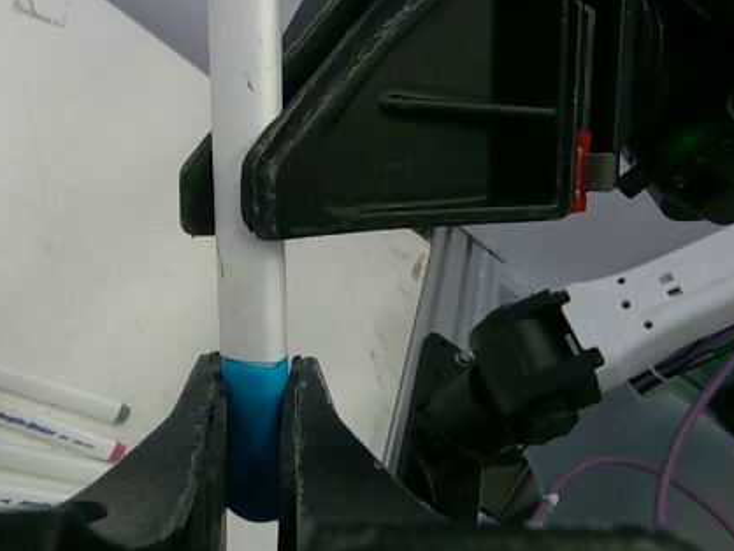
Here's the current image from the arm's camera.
Let me check the distance from the spot at pixel [118, 211] to the spot at pixel [246, 121]. Answer in cm. Answer in a sentence.
The distance is about 41.6 centimeters.
Find the distance between the spot at pixel [506, 378] and the camera. Answer in cm. Answer in a sentence.
It's 46.8 centimeters away.
I need to know which is nearer the camera, the spot at pixel [246, 121] or the spot at pixel [30, 500]. Answer in a sentence.
The spot at pixel [246, 121] is nearer the lens.
Can you tell how far the spot at pixel [123, 276] is from the camera? Answer in cm. Tell me briefly.
Maybe 46.5 centimeters.
what depth is the spot at pixel [118, 211] at
Answer in cm. Tell me briefly.
Depth: 49.7 centimeters.
